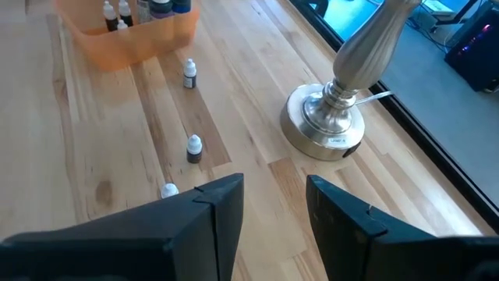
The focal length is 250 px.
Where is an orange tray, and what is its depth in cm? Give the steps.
Location: (118, 48)
Edge pixels: (72, 35), (193, 35)
Apparent size = 193 − 72 = 121 px
Actual size ≈ 17.8 cm
Distance from the camera = focal length × actual size ÷ apparent size = 250 × 17.8 ÷ 121 = 36.8 cm
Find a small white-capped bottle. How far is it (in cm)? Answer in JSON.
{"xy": [110, 14], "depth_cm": 37.2}
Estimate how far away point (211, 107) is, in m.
0.384
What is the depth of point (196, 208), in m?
0.061
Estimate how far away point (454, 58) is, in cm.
250.3
